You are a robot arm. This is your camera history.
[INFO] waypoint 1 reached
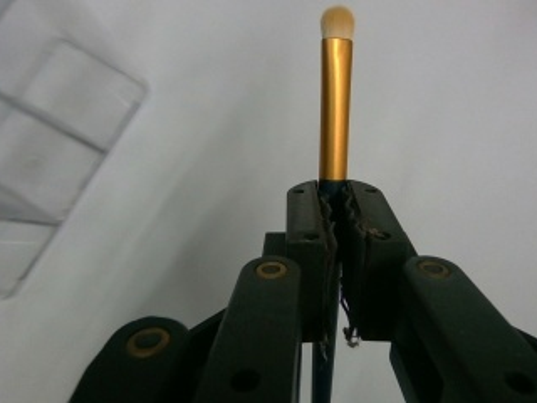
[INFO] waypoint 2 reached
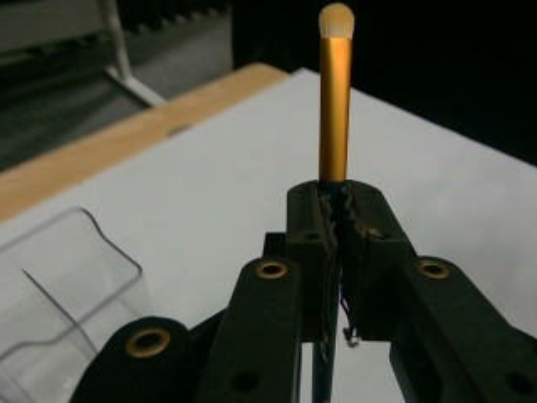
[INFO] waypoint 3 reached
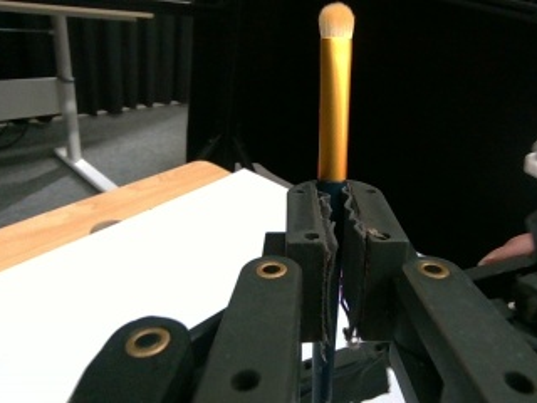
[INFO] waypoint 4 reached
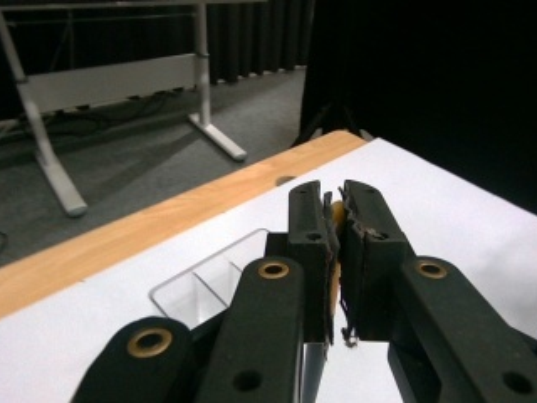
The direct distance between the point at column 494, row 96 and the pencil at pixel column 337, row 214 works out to 1286 mm.
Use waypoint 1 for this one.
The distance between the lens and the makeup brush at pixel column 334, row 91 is 84 mm.
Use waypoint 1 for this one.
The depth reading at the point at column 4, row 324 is 181 mm.
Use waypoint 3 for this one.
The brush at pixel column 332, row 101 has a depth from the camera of 88 mm.
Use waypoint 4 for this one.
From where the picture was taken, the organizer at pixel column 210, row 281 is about 346 mm away.
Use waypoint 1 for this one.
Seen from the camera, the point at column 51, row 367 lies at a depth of 177 mm.
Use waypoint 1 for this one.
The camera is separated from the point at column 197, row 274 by 179 mm.
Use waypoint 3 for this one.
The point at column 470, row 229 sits 1024 mm from the camera.
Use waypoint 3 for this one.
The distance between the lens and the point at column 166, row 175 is 631 mm.
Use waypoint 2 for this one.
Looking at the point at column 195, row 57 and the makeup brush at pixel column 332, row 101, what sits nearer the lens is the makeup brush at pixel column 332, row 101.
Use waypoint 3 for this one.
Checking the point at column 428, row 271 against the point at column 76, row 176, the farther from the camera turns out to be the point at column 76, row 176.
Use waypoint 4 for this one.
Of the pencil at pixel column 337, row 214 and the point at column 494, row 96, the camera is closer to the pencil at pixel column 337, row 214.
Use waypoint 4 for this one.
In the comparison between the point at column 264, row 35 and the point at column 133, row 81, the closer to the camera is the point at column 133, row 81.
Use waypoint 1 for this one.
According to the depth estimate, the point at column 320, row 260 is 70 mm from the camera.
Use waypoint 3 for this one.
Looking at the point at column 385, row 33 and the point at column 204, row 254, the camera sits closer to the point at column 204, row 254.
